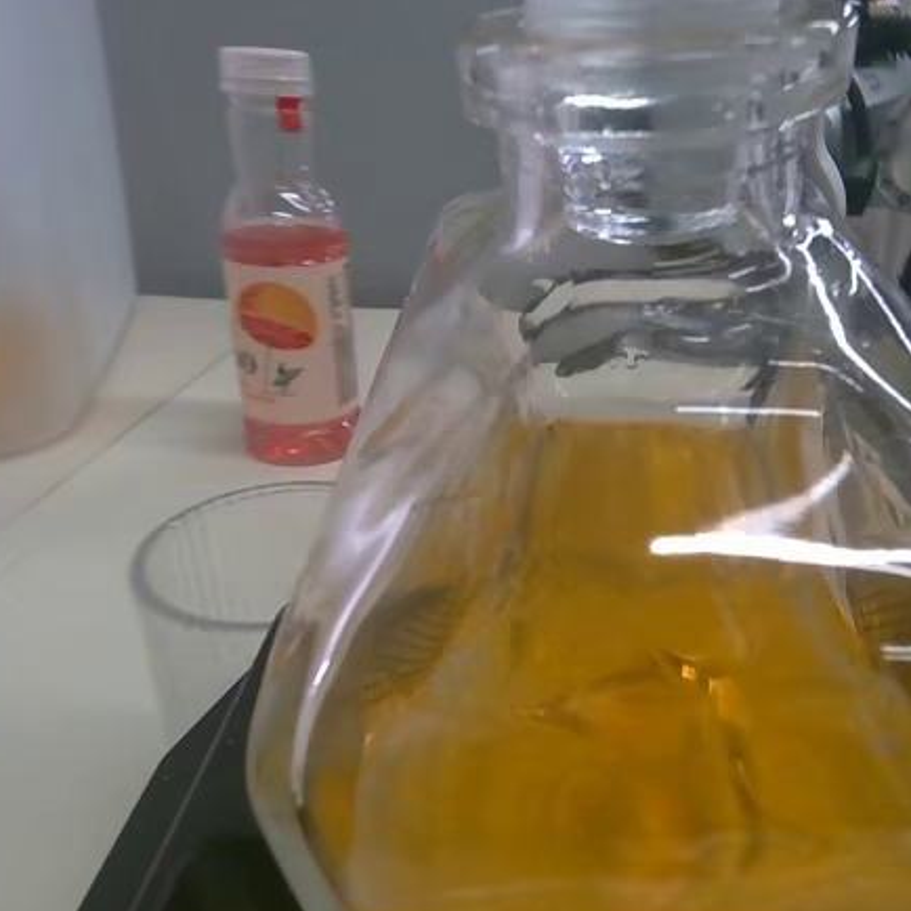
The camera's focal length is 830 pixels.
If the gripper ignored the item closer to the image's bottom edge, which of the bottle seen at [286, 244] or the white cap seen at [248, 68] would it pick?
the white cap
In a selfie-style mirrored version of this photo, is the white cap seen at [248, 68] on the left side?
no
